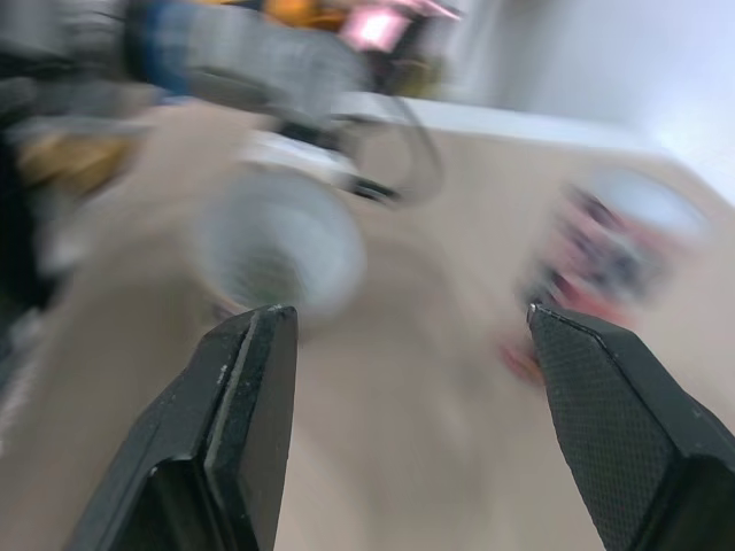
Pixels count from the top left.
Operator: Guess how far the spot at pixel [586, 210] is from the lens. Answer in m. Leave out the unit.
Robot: 0.262
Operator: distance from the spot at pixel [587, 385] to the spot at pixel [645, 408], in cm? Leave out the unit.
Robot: 1.4
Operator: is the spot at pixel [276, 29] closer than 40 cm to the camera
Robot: yes
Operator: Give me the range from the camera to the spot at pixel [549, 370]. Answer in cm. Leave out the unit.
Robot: 9.4
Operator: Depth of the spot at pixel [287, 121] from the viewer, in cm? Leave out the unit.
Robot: 29.0
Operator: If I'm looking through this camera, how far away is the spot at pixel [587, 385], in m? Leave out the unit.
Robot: 0.078
